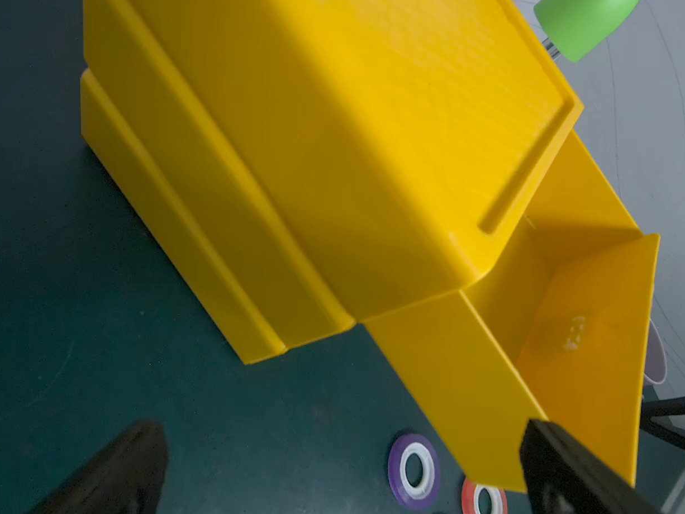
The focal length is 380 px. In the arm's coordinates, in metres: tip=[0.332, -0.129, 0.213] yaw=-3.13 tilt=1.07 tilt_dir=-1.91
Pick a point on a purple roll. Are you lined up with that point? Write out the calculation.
Purple roll: at (412, 445)
Where the gripper would land if lowered vertically: (185, 446)
Error right in the image: about 0.190 m
Error up in the image: about 0.001 m
Image right, in the arm's axes = (cos(yaw), sin(yaw)) = (cos(-3.13), sin(-3.13)) = (-1.000, -0.012)
Image up, in the arm's axes = (-sin(yaw), cos(yaw)) = (0.012, -1.000)
Move = error right * image right + error up * image up = 0.190 * (-1.000, -0.012) + 0.001 * (0.012, -1.000) = (-0.190, -0.003) m
New position = tip + move = (0.332, -0.129) + (-0.190, -0.003) = (0.142, -0.132) m
Distance to move = sqrt((-0.190)^2 + (-0.003)^2) = 0.190 m
Lined up (within 0.02 m)? 0.190 >= 0.02, so no
